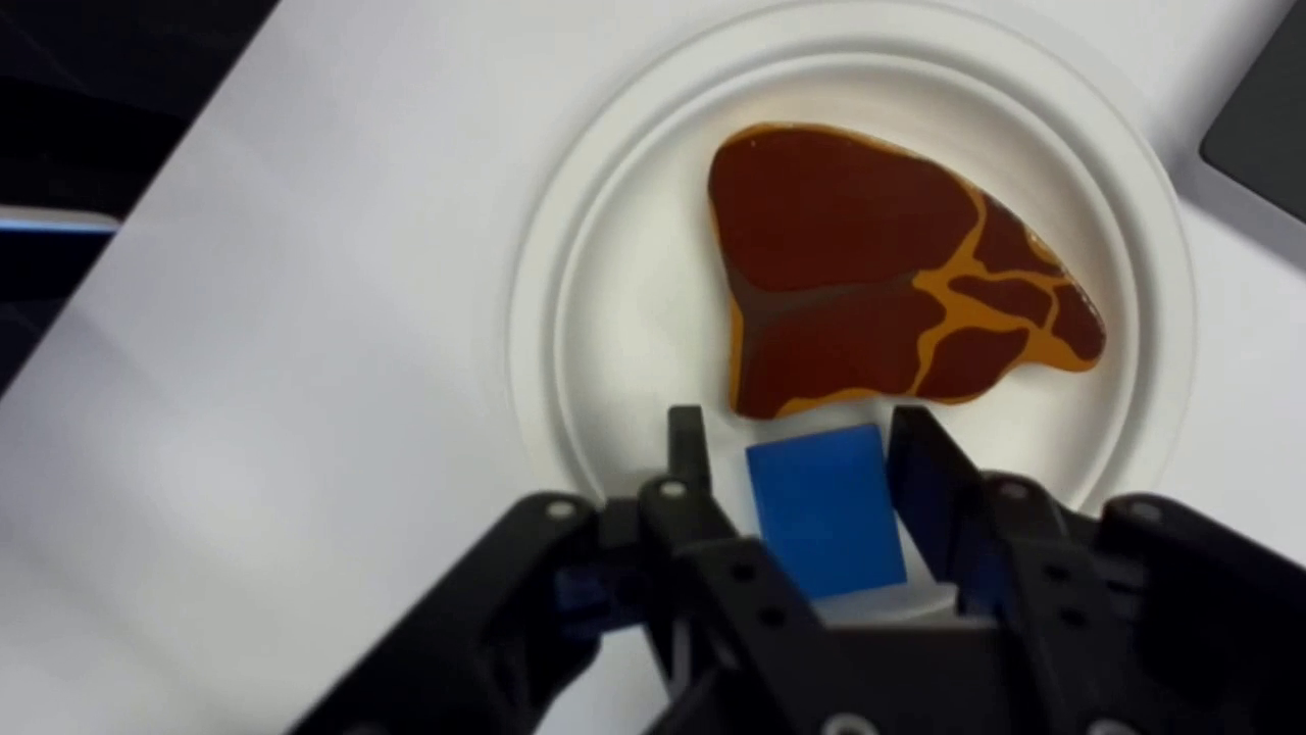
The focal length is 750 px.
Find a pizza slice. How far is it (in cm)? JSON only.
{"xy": [847, 276], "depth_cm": 17.9}
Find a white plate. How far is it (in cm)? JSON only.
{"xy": [537, 305], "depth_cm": 18.4}
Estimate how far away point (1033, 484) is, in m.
0.129
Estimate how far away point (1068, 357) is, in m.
0.178
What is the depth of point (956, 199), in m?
0.176
